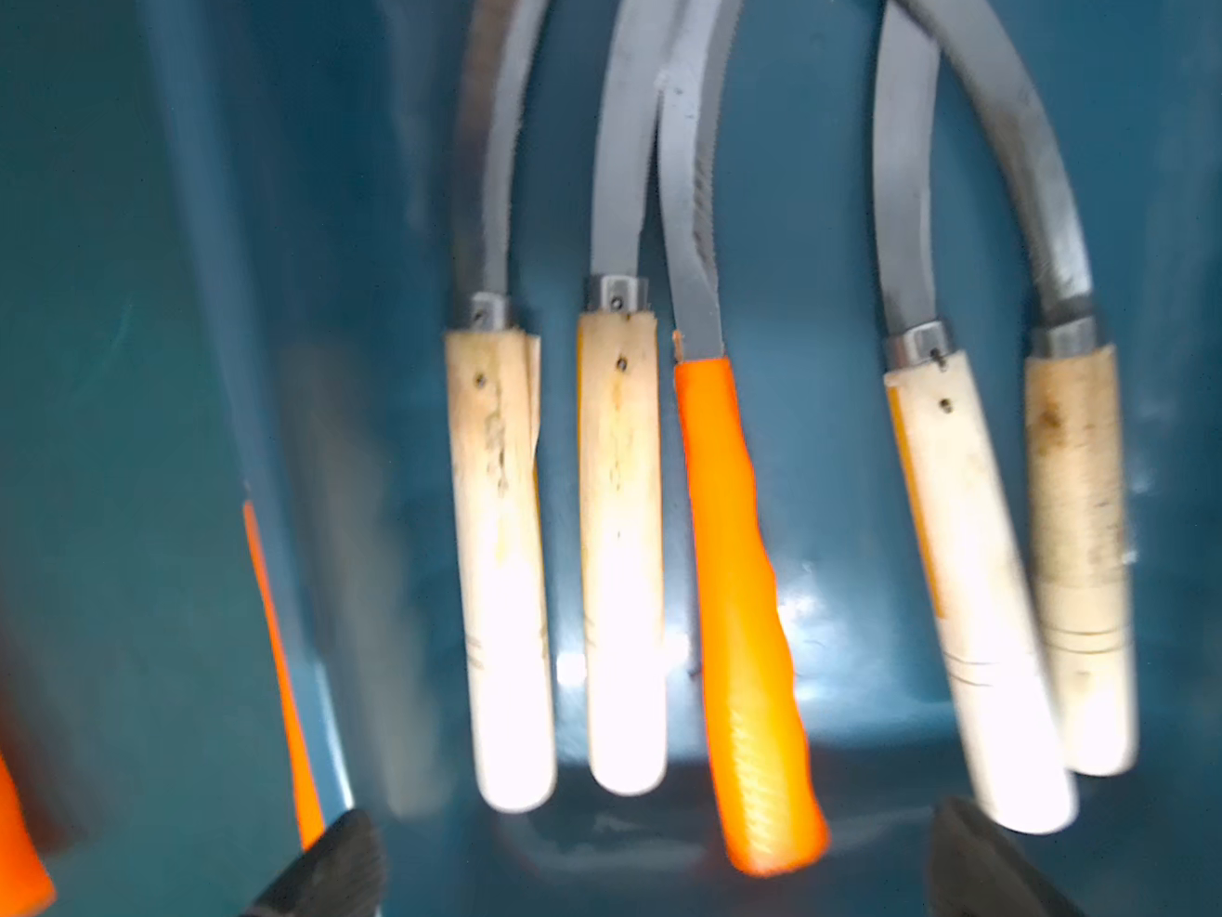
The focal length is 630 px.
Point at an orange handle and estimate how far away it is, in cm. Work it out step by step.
Pixel: (772, 816)
Endpoints: (678, 365), (783, 871)
Span in pixels = √((783 − 678)² + (871 − 365)²) = 517 px
Physical span ≈ 14.4 cm
Distance from the camera = focal length × physical span ÷ span in pixels = 630 × 14.4 ÷ 517 = 17.5 cm
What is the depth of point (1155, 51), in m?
0.158
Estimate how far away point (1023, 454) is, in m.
0.185
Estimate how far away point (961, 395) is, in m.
0.159
